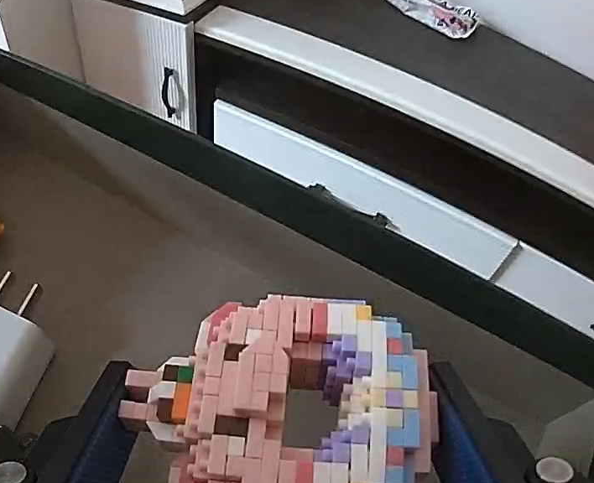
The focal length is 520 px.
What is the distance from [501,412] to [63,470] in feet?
0.470

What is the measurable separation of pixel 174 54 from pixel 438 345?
83.1 cm

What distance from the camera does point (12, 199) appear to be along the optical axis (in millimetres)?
191

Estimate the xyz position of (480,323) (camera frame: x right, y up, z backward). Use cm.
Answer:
(5.4, -2.4, -14.4)

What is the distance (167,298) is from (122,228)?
35mm

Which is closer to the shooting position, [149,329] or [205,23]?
[149,329]

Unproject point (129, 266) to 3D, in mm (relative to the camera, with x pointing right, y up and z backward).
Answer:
(-61, -9, -183)

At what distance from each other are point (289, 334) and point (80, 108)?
0.117 m

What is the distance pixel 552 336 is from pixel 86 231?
6.54 inches

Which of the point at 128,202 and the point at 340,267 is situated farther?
the point at 128,202

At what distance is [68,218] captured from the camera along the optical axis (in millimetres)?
190

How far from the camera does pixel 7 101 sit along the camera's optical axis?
181 millimetres

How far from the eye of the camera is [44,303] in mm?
170

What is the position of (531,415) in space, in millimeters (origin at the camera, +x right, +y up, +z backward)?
(81, -60, -159)

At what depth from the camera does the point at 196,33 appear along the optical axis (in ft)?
2.682

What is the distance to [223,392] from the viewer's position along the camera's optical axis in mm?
91

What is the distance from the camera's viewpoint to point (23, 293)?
171 mm

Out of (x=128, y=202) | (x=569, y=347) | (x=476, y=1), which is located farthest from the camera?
(x=476, y=1)

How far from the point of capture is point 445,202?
2.634 ft

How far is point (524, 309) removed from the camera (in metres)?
0.134

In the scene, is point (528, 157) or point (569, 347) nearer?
point (569, 347)

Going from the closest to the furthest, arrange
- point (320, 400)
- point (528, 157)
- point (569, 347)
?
point (569, 347), point (320, 400), point (528, 157)

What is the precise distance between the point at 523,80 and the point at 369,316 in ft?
2.887
